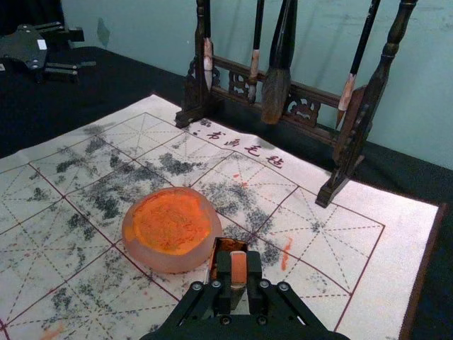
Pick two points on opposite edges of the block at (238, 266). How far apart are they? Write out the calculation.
Physical size ≈ 1.9 cm
Opposite edges: (238, 251), (238, 288)
Apparent size = 288 − 251 = 37 px
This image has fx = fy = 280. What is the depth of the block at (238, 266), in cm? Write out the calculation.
Depth = focal length × physical size ÷ apparent size = 280 × 1.9 ÷ 37 = 14.4 cm
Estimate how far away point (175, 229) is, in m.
0.261
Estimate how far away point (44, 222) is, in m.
0.283
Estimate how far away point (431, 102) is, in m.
0.324
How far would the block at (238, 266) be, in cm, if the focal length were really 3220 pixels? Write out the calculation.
Depth = focal length × physical size ÷ apparent size = 3220 × 1.9 ÷ 37 = 165.4 cm
